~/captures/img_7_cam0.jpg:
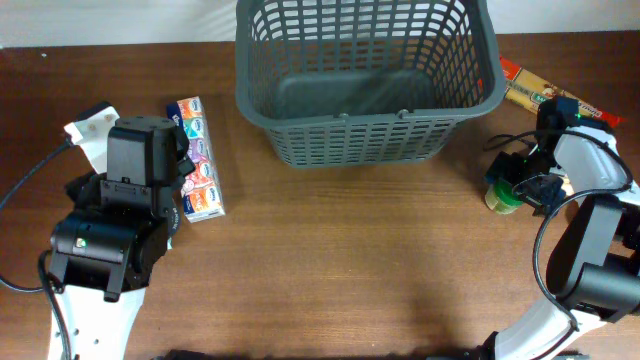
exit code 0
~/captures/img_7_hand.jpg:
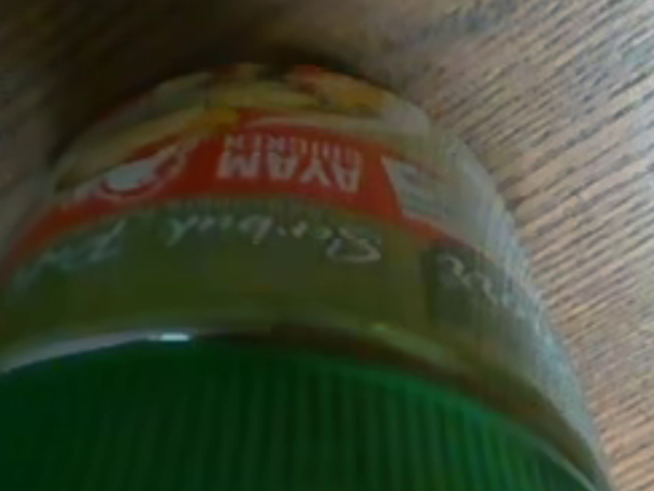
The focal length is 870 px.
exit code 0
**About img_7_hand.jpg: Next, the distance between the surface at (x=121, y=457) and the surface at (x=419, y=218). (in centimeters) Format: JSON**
{"value_cm": 3.4}

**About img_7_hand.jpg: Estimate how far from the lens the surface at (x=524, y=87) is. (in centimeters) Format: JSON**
{"value_cm": 11.2}

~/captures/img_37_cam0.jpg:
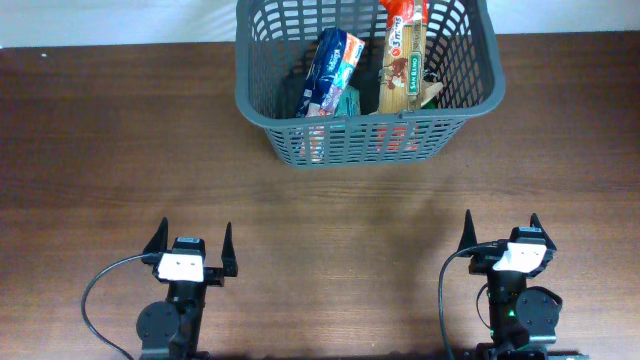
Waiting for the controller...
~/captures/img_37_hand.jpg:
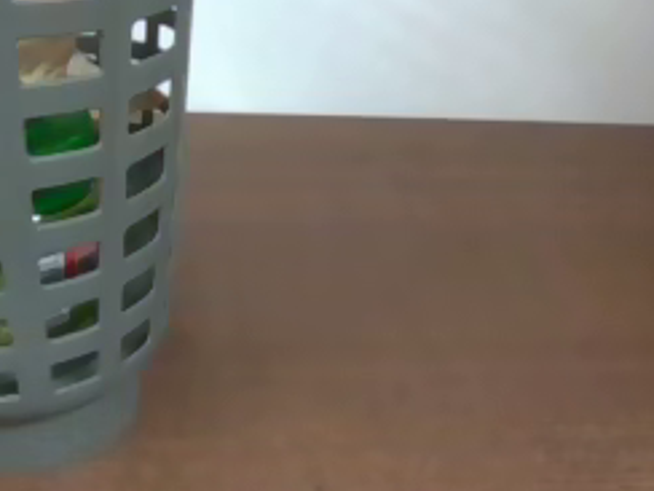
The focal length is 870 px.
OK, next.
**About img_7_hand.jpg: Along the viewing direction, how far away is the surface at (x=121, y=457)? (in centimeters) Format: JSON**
{"value_cm": 4.9}

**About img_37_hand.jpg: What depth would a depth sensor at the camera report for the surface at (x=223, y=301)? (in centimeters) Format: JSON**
{"value_cm": 42.5}

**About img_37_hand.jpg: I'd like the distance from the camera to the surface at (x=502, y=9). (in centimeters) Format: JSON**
{"value_cm": 59.3}

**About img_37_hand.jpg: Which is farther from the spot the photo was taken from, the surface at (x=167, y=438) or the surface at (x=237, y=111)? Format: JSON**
{"value": "surface at (x=237, y=111)"}

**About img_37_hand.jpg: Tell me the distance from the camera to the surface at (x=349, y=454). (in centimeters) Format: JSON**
{"value_cm": 34.4}

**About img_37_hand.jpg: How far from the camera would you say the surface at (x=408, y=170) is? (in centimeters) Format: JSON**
{"value_cm": 55.9}

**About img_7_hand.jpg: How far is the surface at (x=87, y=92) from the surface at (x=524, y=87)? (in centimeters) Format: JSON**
{"value_cm": 5.7}

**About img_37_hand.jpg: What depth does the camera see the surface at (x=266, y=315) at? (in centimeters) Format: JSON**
{"value_cm": 41.9}

